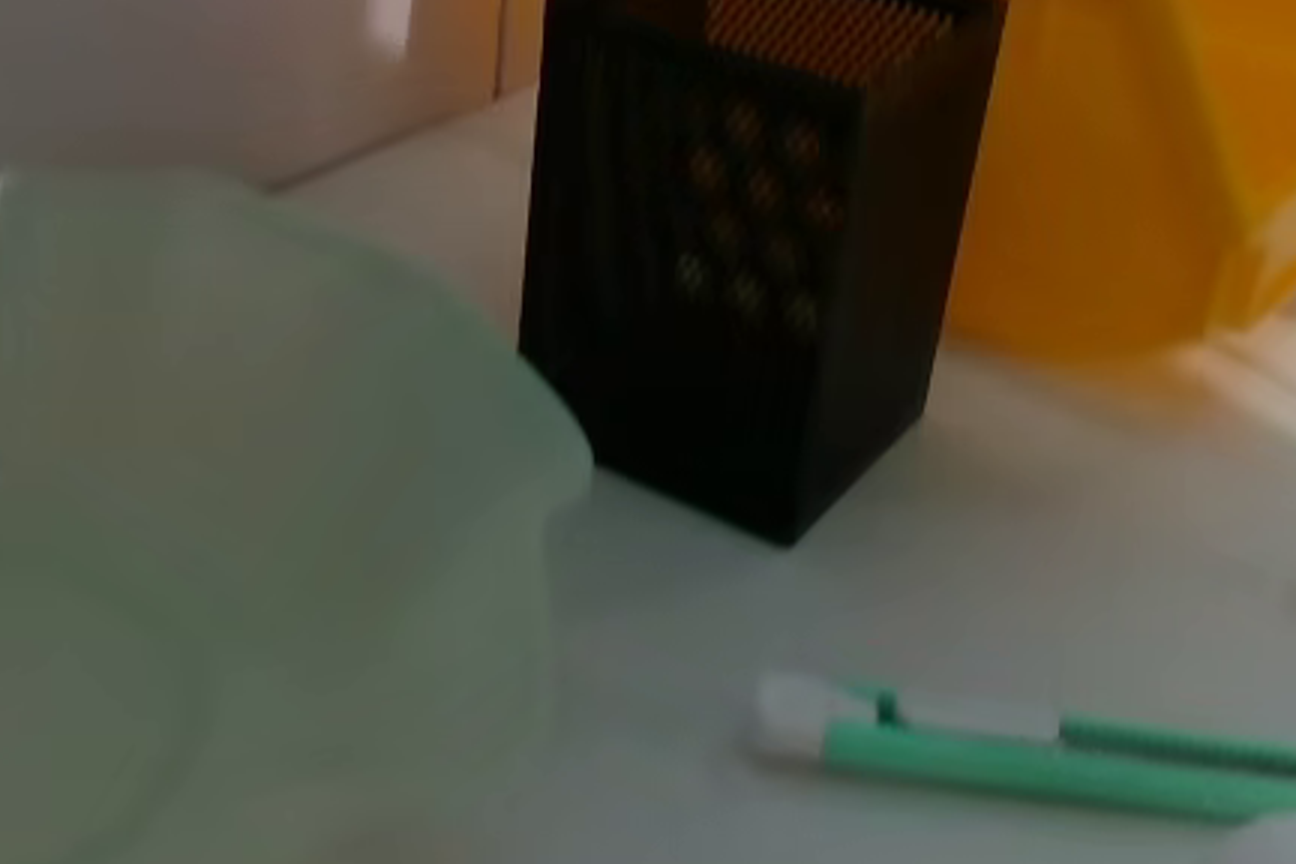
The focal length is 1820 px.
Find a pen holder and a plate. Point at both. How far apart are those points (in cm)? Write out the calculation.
Pen holder: pixel (766, 223), depth ≈ 35.0 cm
Plate: pixel (28, 598), depth ≈ 33.6 cm
Difference in the image plane ≈ 15.2 cm
Depth difference = 35.0 - 33.6 = 1.4 cm
Straight-line distance = sqrt(difference in the image plane^2 + depth difference^2) = sqrt(15.2^2 + 1.4^2) = 15.3 cm
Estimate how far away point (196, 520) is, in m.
0.357
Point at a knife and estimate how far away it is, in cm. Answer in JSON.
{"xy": [1141, 763], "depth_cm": 31.7}
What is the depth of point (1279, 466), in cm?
42.5
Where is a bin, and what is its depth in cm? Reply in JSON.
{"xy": [1111, 85], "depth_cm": 40.8}
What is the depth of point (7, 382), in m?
0.359
